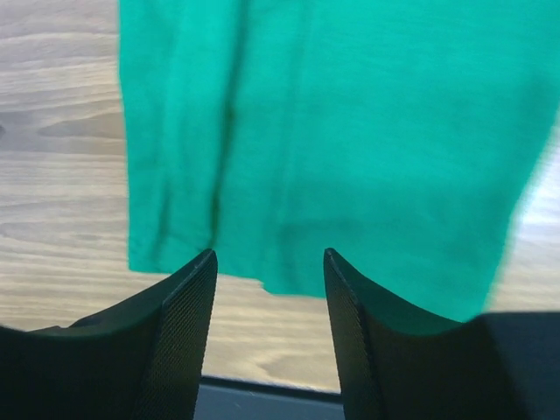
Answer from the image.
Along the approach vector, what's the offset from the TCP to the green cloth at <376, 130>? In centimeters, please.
Looking down the gripper's axis, the fingertips are behind the green cloth at <376, 130> by 6.2cm.
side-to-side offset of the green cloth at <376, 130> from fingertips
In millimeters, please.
The lateral move that lines the hand up with the green cloth at <376, 130> is 54mm to the right.
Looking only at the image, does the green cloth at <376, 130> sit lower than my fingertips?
No.
